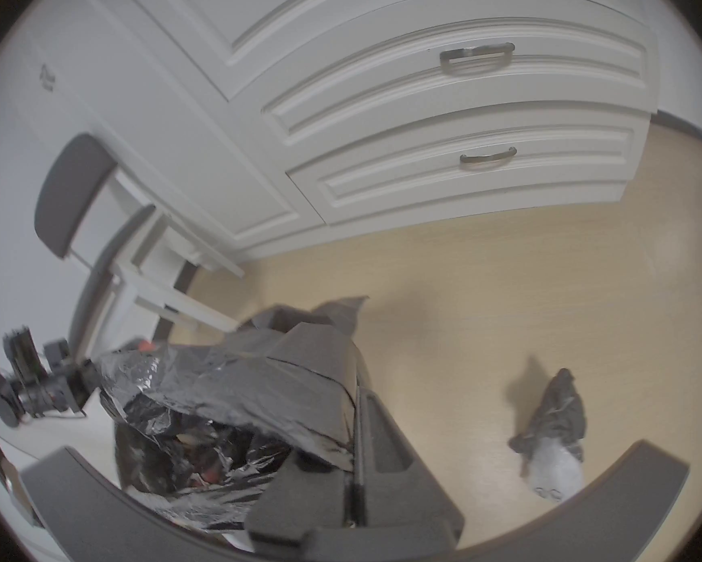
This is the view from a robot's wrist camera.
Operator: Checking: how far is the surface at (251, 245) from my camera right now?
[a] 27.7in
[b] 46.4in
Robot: a
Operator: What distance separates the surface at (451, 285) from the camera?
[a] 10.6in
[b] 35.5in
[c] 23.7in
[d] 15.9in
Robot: d
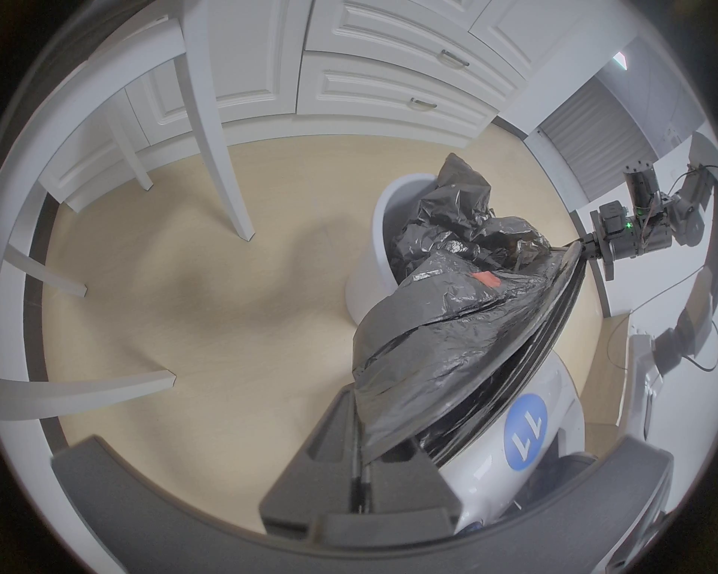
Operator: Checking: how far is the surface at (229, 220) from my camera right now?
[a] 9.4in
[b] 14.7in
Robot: b
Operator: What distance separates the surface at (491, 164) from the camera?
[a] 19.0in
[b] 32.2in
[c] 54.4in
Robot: b
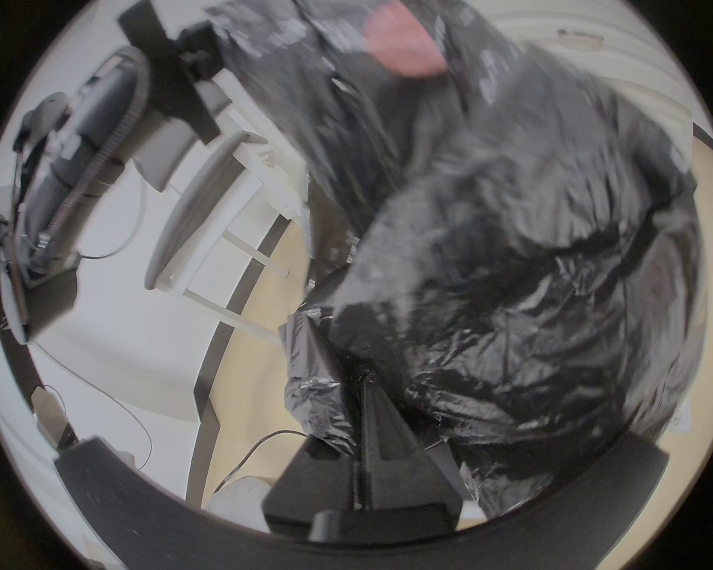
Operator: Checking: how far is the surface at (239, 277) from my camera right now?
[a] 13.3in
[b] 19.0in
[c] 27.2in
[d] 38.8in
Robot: d
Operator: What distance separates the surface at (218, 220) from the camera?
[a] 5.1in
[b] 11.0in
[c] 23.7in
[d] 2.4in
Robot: b
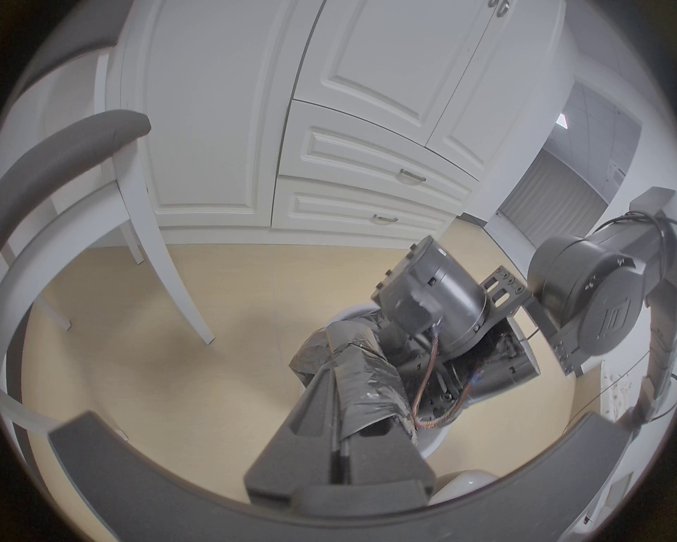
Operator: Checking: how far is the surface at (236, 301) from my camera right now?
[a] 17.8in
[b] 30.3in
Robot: a
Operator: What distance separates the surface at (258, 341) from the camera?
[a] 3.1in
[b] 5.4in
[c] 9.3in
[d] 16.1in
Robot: d
